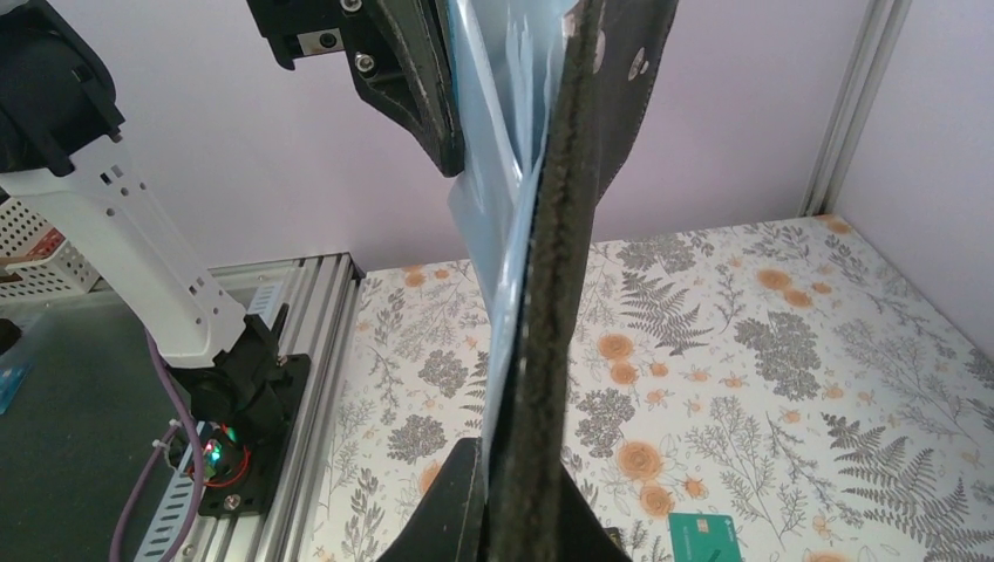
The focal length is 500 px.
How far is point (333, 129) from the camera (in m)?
0.66
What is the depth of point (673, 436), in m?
0.50
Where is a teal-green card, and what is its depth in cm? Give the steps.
Pixel: (702, 527)
Endpoints: (672, 537), (735, 537)
Size in the image = 735 - 672 = 63 px
Actual size ≈ 5.3 cm
Distance = focal length · actual size / size in the image = 500 · 5.3 / 63 = 42.1 cm
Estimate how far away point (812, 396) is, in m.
0.52
